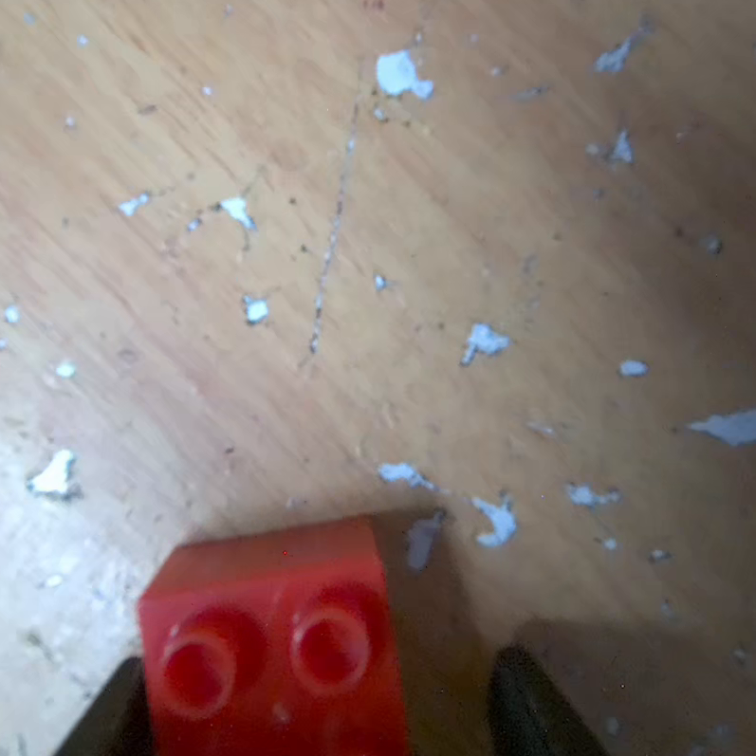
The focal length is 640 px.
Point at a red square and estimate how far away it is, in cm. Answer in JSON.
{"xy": [274, 695], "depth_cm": 7.8}
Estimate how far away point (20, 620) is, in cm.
9.9
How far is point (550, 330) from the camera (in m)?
0.099
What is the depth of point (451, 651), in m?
0.098
